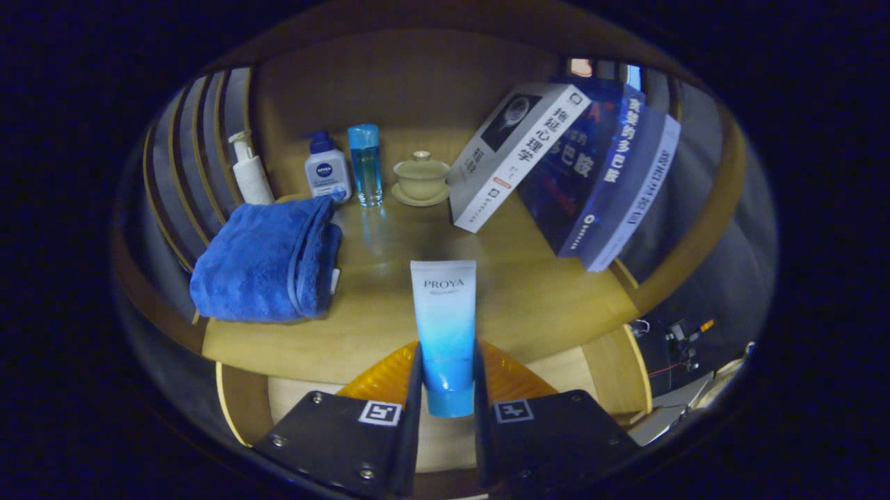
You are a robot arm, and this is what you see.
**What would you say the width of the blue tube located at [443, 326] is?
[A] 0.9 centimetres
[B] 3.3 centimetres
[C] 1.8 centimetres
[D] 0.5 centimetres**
B

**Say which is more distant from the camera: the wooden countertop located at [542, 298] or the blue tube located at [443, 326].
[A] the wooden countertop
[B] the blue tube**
A

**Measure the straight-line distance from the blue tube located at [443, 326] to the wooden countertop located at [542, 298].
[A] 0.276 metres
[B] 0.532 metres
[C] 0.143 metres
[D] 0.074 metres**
C

